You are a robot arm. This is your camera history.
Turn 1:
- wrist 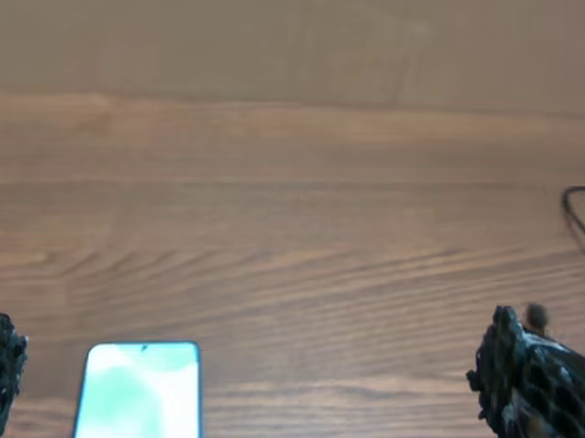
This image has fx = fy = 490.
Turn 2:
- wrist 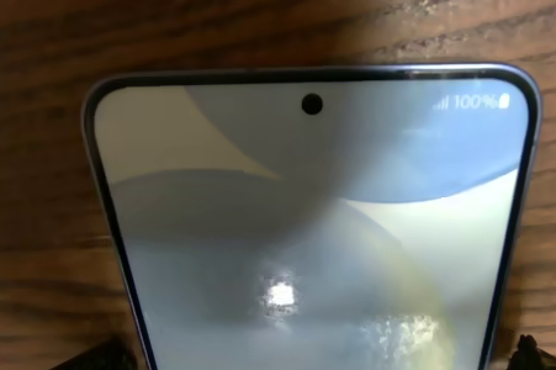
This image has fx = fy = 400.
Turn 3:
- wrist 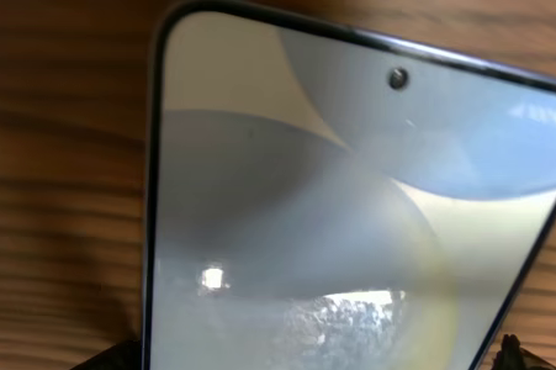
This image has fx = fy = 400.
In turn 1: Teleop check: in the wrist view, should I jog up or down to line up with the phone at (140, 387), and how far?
Down by 19.0 centimeters
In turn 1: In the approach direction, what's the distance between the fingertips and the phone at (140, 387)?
14.6 centimeters
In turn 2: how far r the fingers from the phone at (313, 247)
3.4 centimeters
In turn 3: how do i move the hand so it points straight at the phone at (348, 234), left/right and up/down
Right by 0.6 centimeters and up by 3.4 centimeters
